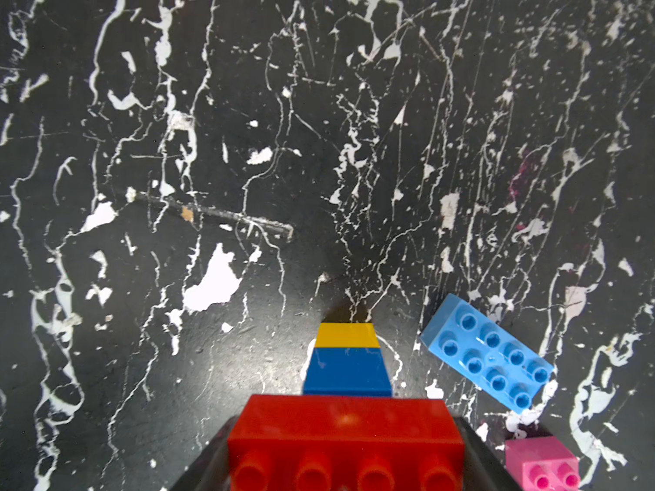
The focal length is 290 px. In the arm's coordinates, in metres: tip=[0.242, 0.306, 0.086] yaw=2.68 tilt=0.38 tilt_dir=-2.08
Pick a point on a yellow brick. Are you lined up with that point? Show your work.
Yellow brick: at (347, 333)
Spot straight below the gripper: (352, 430)
Offset right in the picture: about -0.001 m
Offset up in the picture: about 0.011 m
Picture right, in the arm's axes = (cos(yaw), sin(yaw)) = (cos(2.68), sin(2.68)) = (-0.895, 0.445)
Picture up, in the arm's axes = (-sin(yaw), cos(yaw)) = (-0.445, -0.895)
Move = offset right * picture right + offset up * picture up = -0.001 * (-0.895, 0.445) + 0.011 * (-0.445, -0.895) = (-0.004, -0.010) m
Goal = tip + move = (0.242, 0.306) + (-0.004, -0.010) = (0.238, 0.296) m
Length of the move = sqrt((-0.004)^2 + (-0.010)^2) = 0.011 m
Lined up (within 0.02 m)? 0.011 < 0.02, so yes
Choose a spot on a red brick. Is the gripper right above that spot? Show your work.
Red brick: at (341, 420)
Spot straight below the gripper: (352, 430)
Offset right in the picture: about -0.003 m
Offset up in the picture: about 0.009 m
Picture right, in the arm's axes = (cos(yaw), sin(yaw)) = (cos(2.68), sin(2.68)) = (-0.895, 0.445)
Picture up, in the arm's axes = (-sin(yaw), cos(yaw)) = (-0.445, -0.895)
Move = offset right * picture right + offset up * picture up = -0.003 * (-0.895, 0.445) + 0.009 * (-0.445, -0.895) = (-0.001, -0.009) m
Goal = tip + move = (0.242, 0.306) + (-0.001, -0.009) = (0.241, 0.297) m
Length of the move = sqrt((-0.001)^2 + (-0.009)^2) = 0.009 m
Lined up (within 0.02 m)? 0.009 < 0.02, so yes
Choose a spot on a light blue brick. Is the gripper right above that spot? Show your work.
Light blue brick: at (486, 353)
Spot straight below the gripper: (352, 430)
Offset right in the picture: about 0.076 m
Offset up in the picture: about 0.001 m
Picture right, in the arm's axes = (cos(yaw), sin(yaw)) = (cos(2.68), sin(2.68)) = (-0.895, 0.445)
Picture up, in the arm's axes = (-sin(yaw), cos(yaw)) = (-0.445, -0.895)
Move = offset right * picture right + offset up * picture up = 0.076 * (-0.895, 0.445) + 0.001 * (-0.445, -0.895) = (-0.068, 0.033) m
Goal = tip + move = (0.242, 0.306) + (-0.068, 0.033) = (0.174, 0.339) m
Length of the move = sqrt((-0.068)^2 + 0.033^2) = 0.076 m
Lined up (within 0.02 m)? 0.076 >= 0.02, so no
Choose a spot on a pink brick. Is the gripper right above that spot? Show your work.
Pink brick: at (543, 474)
Spot straight below the gripper: (352, 430)
Offset right in the picture: about 0.109 m
Offset up in the picture: about -0.063 m
Picture right, in the arm's axes = (cos(yaw), sin(yaw)) = (cos(2.68), sin(2.68)) = (-0.895, 0.445)
Picture up, in the arm's axes = (-sin(yaw), cos(yaw)) = (-0.445, -0.895)
Move = offset right * picture right + offset up * picture up = 0.109 * (-0.895, 0.445) + (-0.063) * (-0.445, -0.895) = (-0.070, 0.105) m
Goal = tip + move = (0.242, 0.306) + (-0.070, 0.105) = (0.172, 0.411) m
Length of the move = sqrt((-0.070)^2 + 0.105^2) = 0.126 m
Lined up (within 0.02 m)? 0.126 >= 0.02, so no
